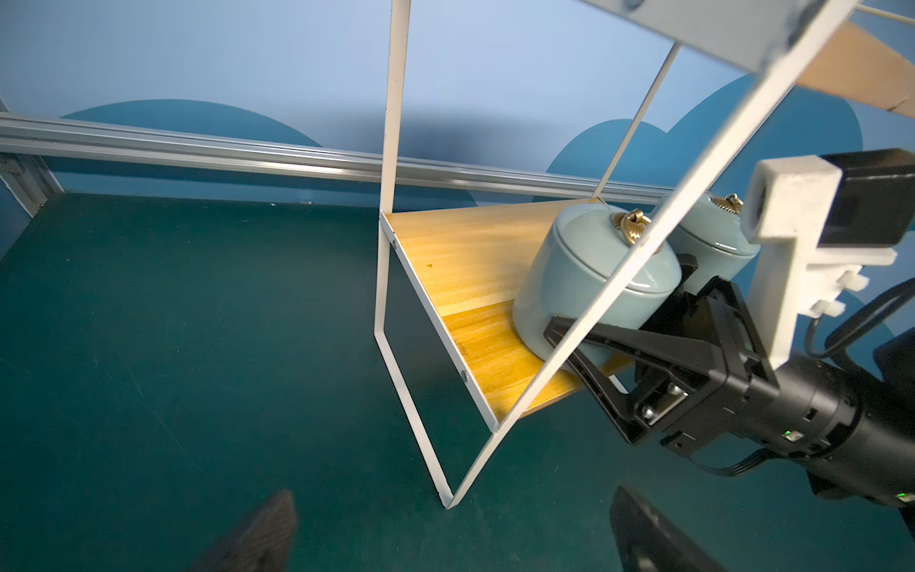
vertical offset of the end grey-blue canister at (586,245) from the tool axis in the gripper's frame?
1) 40 mm down 2) 40 mm up
2)
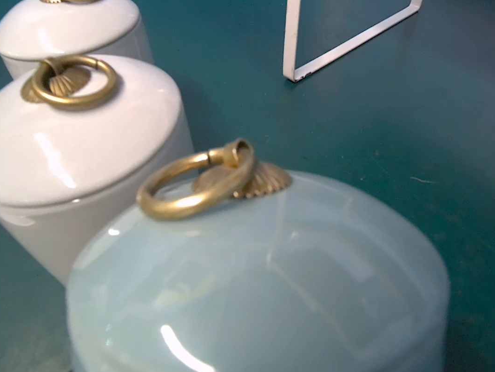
vertical offset of the white canister at (74,19) from the tool axis in the gripper's frame?
1) 82 mm down 2) 82 mm up
2)
